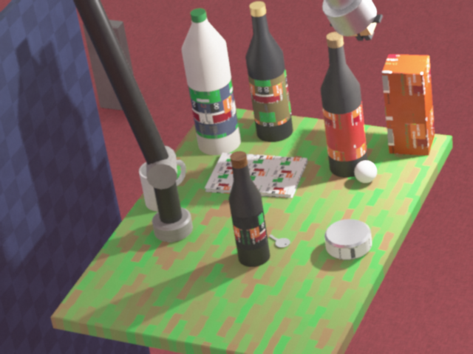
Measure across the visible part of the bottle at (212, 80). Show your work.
Real size ≈ 8.7 cm
Edges: (187, 84), (231, 78)
Apparent size = sqrt((231 - 187)^2 + (84 - 78)^2) = 44 px
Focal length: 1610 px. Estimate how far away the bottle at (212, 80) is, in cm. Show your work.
Distance = focal length * real size / apparent size = 1610 * 8.7 / 44 = 318.3 cm
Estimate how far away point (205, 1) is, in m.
5.487
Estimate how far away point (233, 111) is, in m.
3.237
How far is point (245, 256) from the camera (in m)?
2.949
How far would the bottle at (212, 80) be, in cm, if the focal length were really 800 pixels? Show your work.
Distance = focal length * real size / apparent size = 800 * 8.7 / 44 = 158.2 cm
